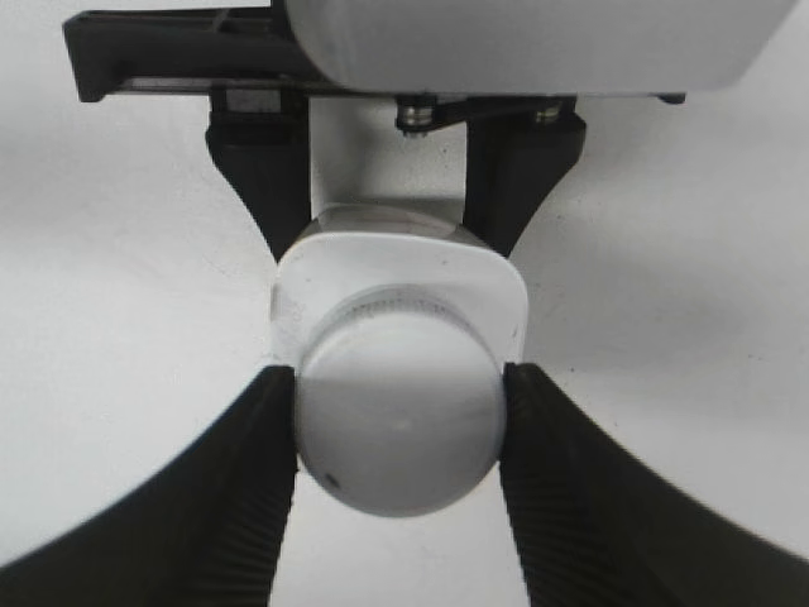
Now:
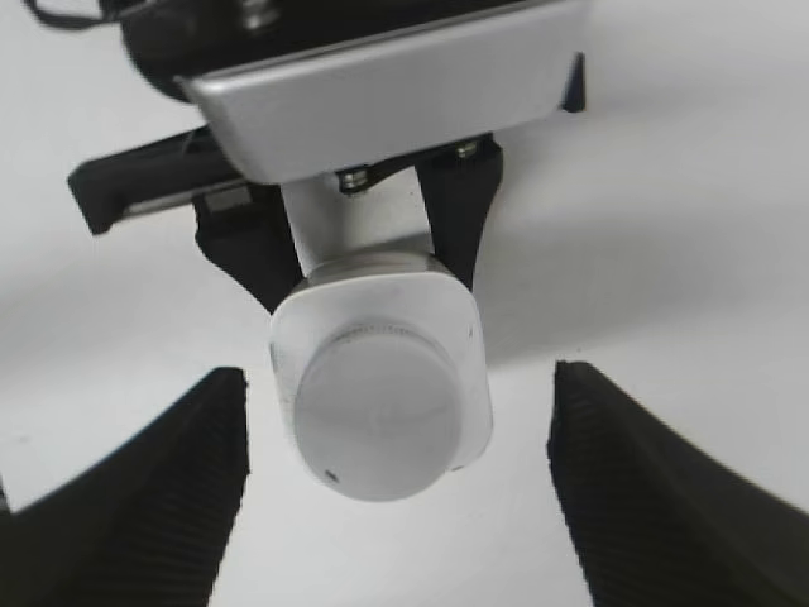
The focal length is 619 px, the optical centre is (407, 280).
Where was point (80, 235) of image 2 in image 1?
[58, 103]
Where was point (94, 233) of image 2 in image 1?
[82, 100]
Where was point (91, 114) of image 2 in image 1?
out of view
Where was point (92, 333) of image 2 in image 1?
[48, 218]
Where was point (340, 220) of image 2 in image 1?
[361, 162]
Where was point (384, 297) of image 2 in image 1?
[426, 265]
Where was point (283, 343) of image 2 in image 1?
[292, 289]
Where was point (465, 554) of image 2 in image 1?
[405, 548]
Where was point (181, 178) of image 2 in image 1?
[203, 61]
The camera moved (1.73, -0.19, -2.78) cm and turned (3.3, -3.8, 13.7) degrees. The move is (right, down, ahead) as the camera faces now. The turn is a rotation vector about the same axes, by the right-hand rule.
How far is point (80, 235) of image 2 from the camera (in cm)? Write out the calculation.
Match in image 1: (58, 103)
Lens distortion: small
Corrected for the turn = (58, 103) rotated by (-3.3, 3.8, -13.7) degrees = (87, 225)
Disparity in y = 225 - 235 = -10 px
Pixels from centre = 225 - 280 = -55 px
Depth = (focal length * move down - pixels from centre * move ahead) / disparity = (619 * (-0.19) - (-55) * (-2.78)) / (-10) = (-117.61 - 152.9) / (-10) = -270.51 / (-10) = 27.1 cm
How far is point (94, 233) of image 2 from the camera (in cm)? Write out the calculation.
Match in image 1: (82, 100)
Lens distortion: small
Corrected for the turn = (82, 100) rotated by (-3.3, 3.8, -13.7) degrees = (108, 216)
Disparity in y = 216 - 233 = -17 px
Pixels from centre = 216 - 280 = -64 px
Depth = (focal length * move down - pixels from centre * move ahead) / disparity = (619 * (-0.19) - (-64) * (-2.78)) / (-17) = (-117.61 - 177.92) / (-17) = -295.53 / (-17) = 17.4 cm
